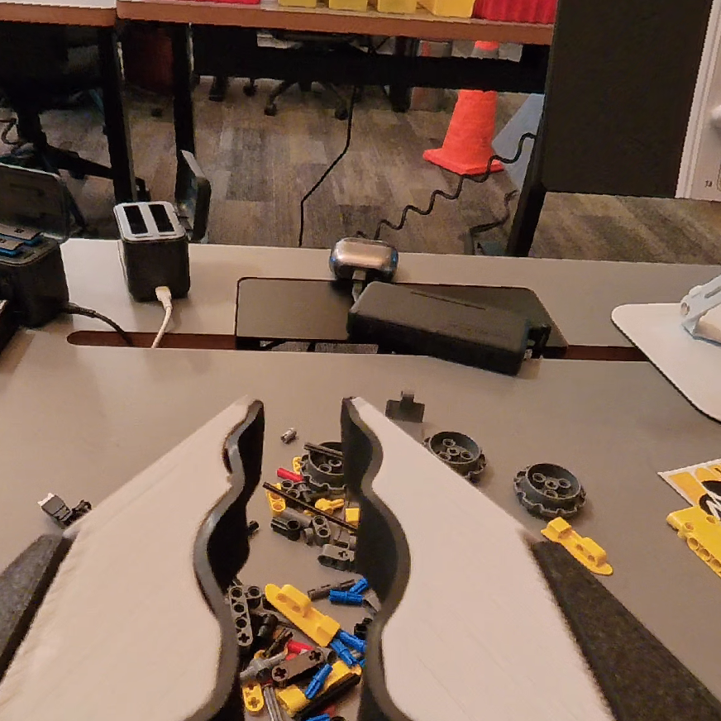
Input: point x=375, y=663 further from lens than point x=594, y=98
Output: No.
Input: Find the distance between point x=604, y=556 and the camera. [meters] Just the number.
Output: 0.338
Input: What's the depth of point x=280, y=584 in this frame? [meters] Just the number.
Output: 0.305
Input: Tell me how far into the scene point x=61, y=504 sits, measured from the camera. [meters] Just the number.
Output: 0.316
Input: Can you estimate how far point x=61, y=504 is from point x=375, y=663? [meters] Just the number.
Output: 0.292
